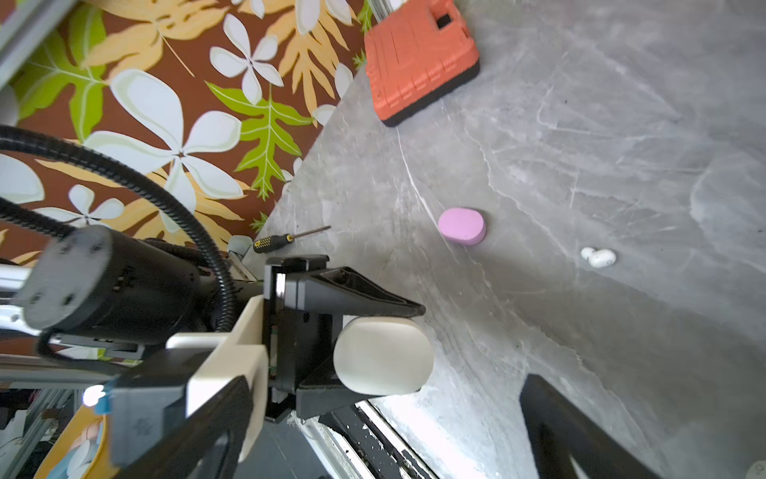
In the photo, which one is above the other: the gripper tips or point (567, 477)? The gripper tips
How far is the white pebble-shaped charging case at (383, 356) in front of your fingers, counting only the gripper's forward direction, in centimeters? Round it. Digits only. 5
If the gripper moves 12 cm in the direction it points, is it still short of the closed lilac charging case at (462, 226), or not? Yes
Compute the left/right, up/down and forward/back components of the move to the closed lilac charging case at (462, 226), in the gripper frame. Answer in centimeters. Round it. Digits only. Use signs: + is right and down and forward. [+10, +5, +25]
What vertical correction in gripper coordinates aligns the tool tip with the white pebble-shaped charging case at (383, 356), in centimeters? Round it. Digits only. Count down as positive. +4
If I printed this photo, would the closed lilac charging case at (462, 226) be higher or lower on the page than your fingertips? Higher
